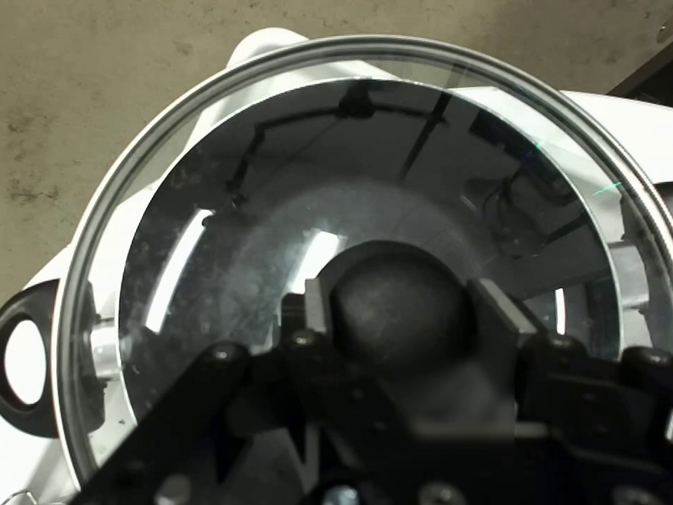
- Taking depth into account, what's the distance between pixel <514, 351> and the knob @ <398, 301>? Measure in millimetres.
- 39 mm
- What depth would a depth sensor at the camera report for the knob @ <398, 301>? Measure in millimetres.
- 164 mm
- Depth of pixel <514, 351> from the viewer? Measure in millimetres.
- 137 mm
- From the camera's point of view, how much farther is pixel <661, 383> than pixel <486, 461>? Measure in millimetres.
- 24 mm
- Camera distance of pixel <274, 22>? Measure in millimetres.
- 1168 mm
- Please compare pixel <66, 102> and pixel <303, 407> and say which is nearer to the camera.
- pixel <303, 407>
